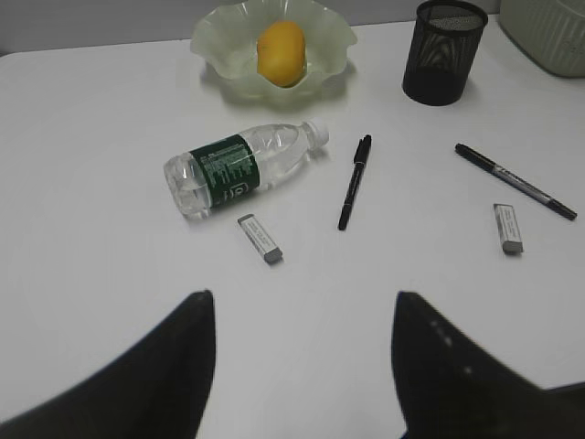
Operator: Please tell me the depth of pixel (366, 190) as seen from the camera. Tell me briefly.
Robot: From the viewpoint of this photo, pixel (366, 190) is 476 millimeters away.
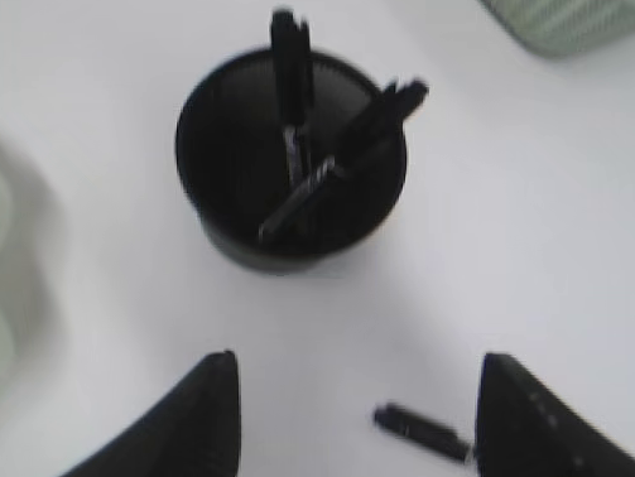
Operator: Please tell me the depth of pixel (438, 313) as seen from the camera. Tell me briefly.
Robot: From the viewpoint of this photo, pixel (438, 313) is 319 millimeters away.
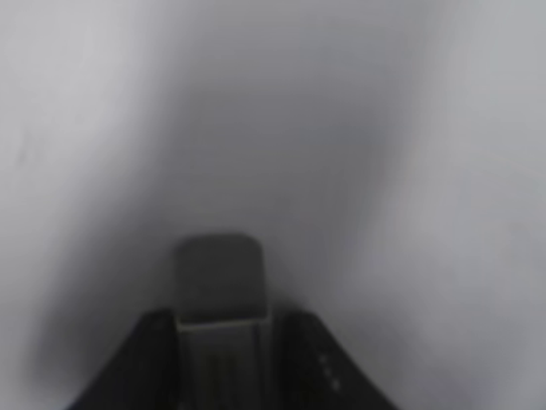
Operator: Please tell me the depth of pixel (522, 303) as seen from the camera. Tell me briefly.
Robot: From the viewpoint of this photo, pixel (522, 303) is 121 millimeters away.
